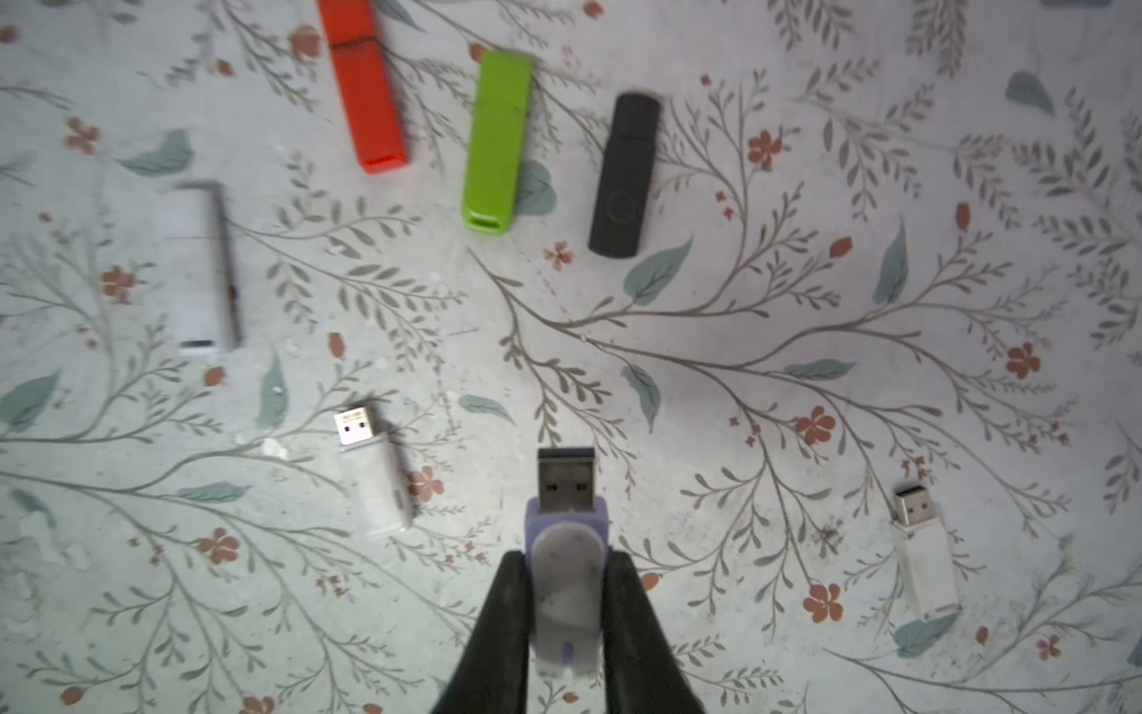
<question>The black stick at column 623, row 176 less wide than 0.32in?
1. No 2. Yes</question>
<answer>1</answer>
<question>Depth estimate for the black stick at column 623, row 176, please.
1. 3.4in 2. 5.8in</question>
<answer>2</answer>
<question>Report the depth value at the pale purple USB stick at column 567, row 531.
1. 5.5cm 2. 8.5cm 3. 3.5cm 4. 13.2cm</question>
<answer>2</answer>
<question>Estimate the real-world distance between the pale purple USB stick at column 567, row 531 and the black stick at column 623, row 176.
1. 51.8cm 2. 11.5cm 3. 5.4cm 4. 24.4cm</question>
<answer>2</answer>
